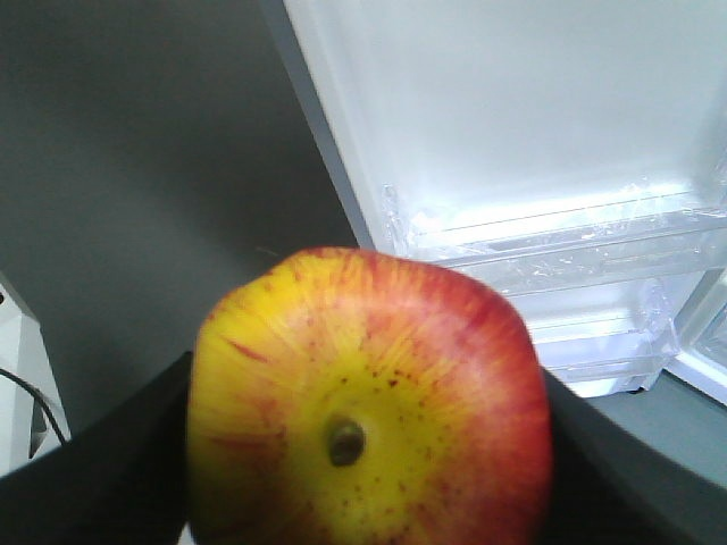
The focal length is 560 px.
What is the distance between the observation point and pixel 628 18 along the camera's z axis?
1.126 ft

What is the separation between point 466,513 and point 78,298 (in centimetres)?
152.0

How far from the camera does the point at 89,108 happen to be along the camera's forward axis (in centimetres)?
183.0

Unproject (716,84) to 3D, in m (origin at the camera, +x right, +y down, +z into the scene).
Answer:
(0.245, -0.117, 0.392)

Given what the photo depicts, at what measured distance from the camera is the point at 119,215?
1.547m

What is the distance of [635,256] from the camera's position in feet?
1.407

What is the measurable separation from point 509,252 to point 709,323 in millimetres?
458

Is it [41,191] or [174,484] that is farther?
[41,191]

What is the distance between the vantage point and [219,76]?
1.708 m

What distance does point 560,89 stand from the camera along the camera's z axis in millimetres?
385

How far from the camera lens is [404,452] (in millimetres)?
88

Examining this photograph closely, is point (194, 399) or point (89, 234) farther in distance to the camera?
point (89, 234)

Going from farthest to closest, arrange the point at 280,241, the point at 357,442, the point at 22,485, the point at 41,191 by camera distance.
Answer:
the point at 41,191 > the point at 280,241 > the point at 357,442 > the point at 22,485

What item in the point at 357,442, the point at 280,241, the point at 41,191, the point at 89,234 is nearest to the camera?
the point at 357,442

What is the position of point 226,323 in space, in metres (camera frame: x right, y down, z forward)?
(-0.022, 0.012, 0.094)

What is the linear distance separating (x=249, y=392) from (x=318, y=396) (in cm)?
1.1

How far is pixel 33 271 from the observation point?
1.501 meters

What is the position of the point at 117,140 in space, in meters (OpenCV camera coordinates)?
(-0.736, -0.342, 1.718)

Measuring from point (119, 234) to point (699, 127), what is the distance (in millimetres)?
1406

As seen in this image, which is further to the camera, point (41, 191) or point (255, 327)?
point (41, 191)

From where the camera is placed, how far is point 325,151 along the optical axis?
0.398 m

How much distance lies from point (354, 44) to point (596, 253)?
240 mm
